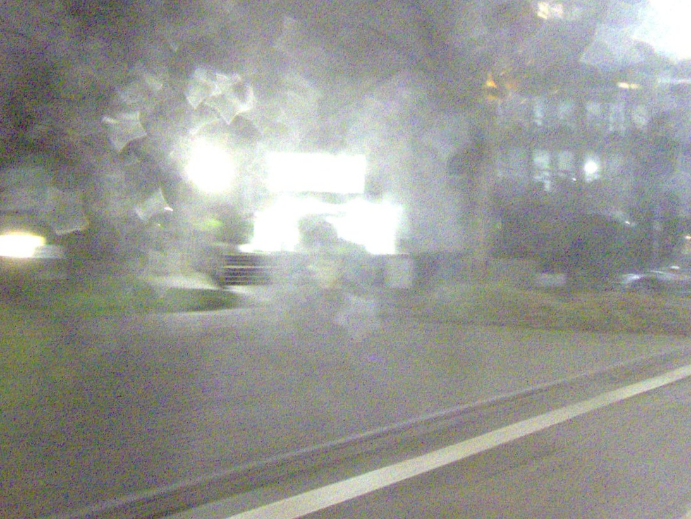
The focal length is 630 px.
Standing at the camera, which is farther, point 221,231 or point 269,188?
point 269,188

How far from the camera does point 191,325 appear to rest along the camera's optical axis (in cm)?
1037

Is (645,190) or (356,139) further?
(356,139)

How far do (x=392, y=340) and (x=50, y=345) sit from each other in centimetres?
502

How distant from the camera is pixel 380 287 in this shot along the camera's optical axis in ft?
67.8

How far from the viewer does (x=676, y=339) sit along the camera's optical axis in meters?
11.2

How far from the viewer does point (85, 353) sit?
780 centimetres

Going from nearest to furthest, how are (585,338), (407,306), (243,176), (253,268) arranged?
(585,338) < (407,306) < (253,268) < (243,176)

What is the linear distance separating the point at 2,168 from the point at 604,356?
39.8 ft

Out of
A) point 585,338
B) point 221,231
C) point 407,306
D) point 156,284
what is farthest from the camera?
point 221,231

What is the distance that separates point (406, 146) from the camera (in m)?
36.9

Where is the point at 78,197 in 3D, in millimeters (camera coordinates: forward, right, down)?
(19271, -8554, -1926)

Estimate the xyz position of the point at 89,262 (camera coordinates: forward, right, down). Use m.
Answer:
(26.08, -11.06, 0.16)

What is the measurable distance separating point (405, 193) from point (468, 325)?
25.6 m

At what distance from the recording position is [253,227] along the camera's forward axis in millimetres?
46311

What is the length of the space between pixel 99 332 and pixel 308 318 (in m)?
3.83

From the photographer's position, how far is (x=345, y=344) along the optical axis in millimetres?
9343

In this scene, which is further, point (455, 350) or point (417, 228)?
point (417, 228)

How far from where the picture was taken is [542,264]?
2462 centimetres

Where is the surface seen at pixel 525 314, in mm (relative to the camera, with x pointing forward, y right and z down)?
(12534, 3415, 1016)

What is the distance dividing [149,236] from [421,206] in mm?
15390

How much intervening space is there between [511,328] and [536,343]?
1.33 metres

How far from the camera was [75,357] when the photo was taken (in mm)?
7557
